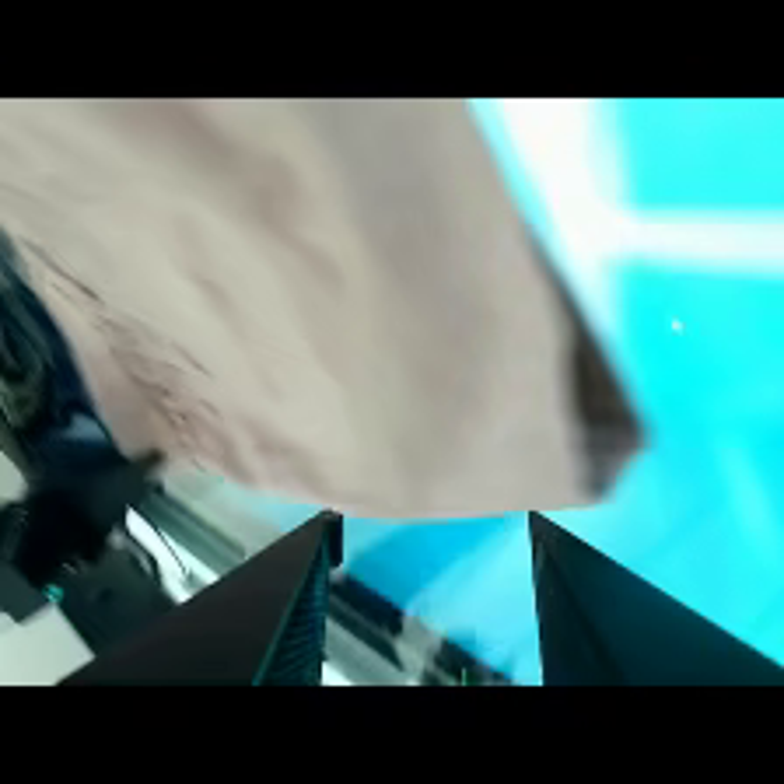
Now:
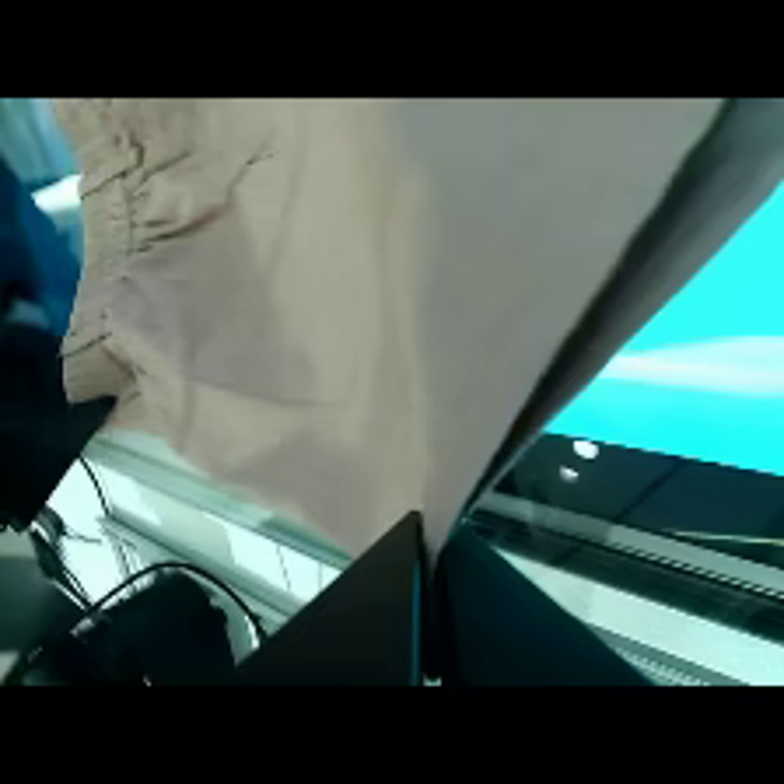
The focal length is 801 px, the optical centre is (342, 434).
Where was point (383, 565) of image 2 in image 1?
on the gripper
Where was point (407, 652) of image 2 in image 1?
on the gripper
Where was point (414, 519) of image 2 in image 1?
on the gripper
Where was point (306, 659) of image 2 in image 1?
on the gripper
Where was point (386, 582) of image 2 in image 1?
on the gripper
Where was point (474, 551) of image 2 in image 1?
on the gripper
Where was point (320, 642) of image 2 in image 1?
on the gripper
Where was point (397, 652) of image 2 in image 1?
on the gripper
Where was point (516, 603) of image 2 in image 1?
on the gripper
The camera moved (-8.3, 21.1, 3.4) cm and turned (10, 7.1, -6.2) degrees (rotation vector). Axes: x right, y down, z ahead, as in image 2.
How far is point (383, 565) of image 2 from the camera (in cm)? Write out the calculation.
Match in image 1: it moves with the camera, so can't triangulate
Depth by eye ≈ 13.6 cm
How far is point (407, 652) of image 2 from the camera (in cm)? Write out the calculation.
Match in image 1: it moves with the camera, so can't triangulate
Depth by eye ≈ 10.6 cm
